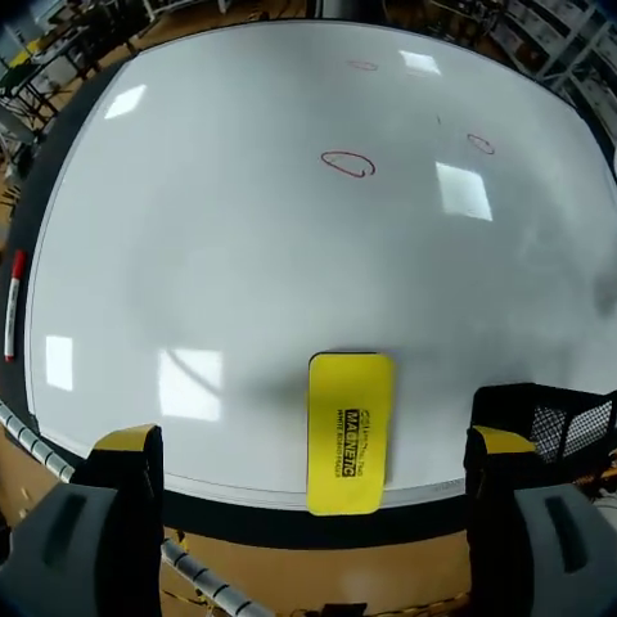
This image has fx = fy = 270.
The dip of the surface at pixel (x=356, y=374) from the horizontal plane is 2 degrees.
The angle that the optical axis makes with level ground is 83 degrees.
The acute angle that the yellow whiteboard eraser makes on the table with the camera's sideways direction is 89 degrees.
